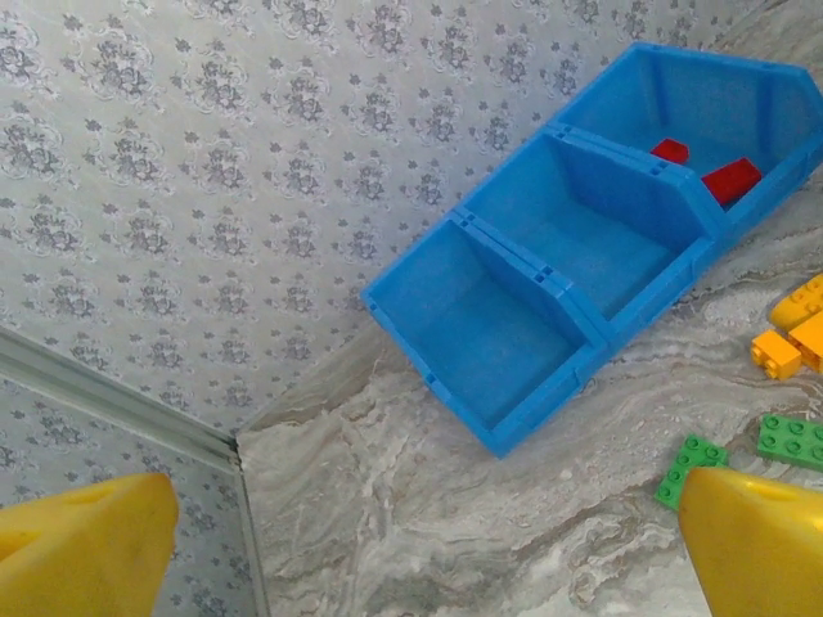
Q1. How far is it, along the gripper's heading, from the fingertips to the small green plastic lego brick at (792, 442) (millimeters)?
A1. 241 millimeters

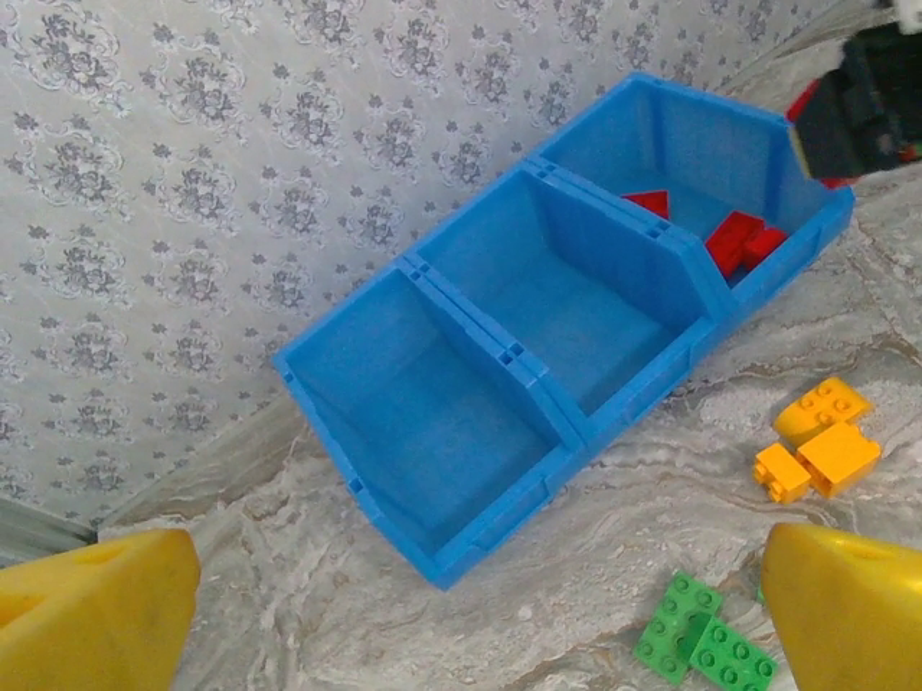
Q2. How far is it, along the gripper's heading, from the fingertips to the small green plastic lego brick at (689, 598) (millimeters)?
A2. 197 millimeters

